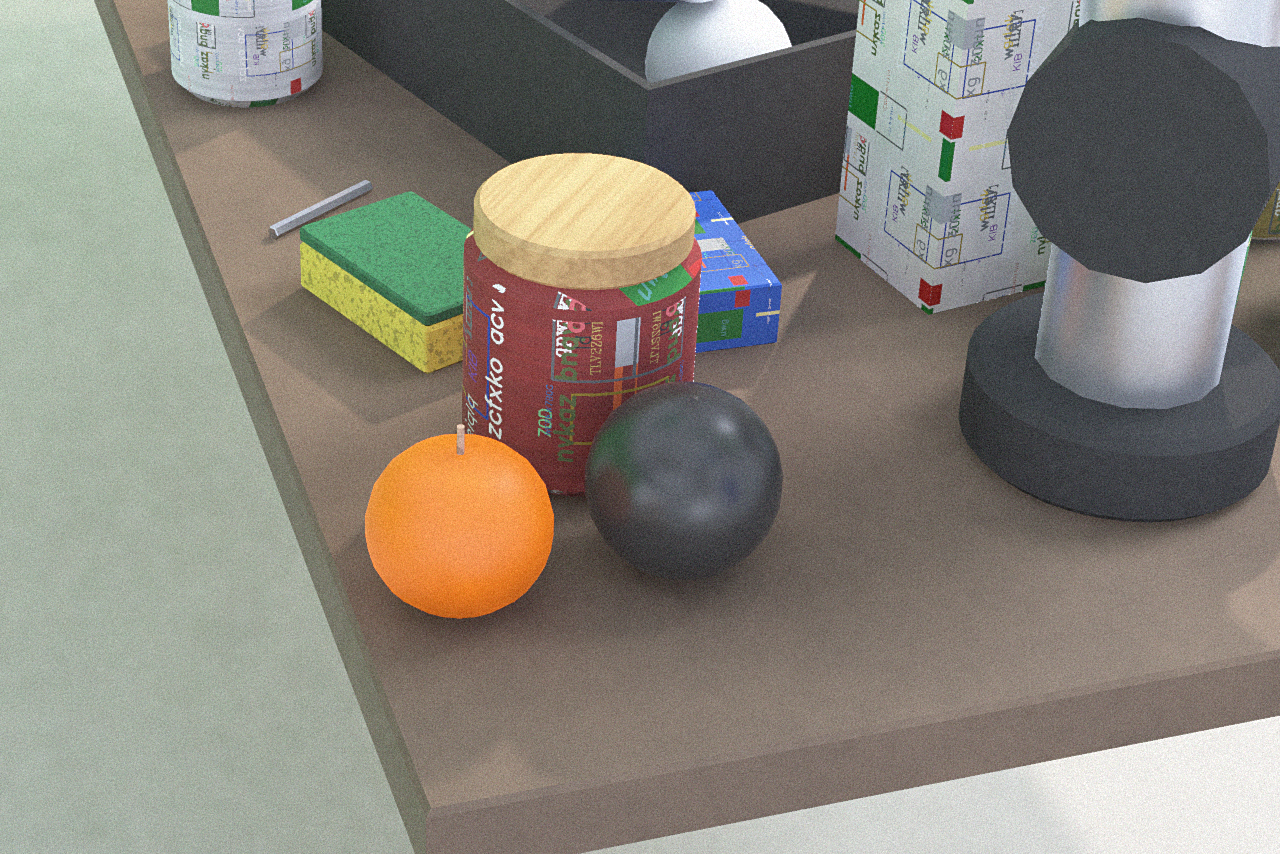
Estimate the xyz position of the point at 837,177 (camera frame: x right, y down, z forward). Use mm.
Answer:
(87, -110, 1070)

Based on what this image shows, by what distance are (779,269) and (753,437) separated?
0.23 meters

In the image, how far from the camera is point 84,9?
2888 mm

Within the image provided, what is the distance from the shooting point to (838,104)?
3.441 ft

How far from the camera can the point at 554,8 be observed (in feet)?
4.02

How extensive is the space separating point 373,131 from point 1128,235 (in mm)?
410

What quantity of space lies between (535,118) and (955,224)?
19.9 centimetres

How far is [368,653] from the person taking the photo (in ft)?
2.58

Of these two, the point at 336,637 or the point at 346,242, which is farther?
the point at 346,242

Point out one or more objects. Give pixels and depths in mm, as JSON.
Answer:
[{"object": "sponge", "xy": [393, 275], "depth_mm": 937}]

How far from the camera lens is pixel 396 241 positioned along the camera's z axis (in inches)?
37.81

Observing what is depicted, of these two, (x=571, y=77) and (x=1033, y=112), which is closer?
(x=1033, y=112)

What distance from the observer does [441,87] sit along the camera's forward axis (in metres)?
1.12

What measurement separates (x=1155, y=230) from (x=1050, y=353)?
8.1cm

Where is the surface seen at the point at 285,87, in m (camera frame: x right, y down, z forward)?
(-0.162, -0.156, 1.115)

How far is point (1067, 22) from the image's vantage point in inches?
37.14

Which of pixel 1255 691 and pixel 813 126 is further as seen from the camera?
pixel 813 126

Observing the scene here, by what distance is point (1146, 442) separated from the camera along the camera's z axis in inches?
33.48
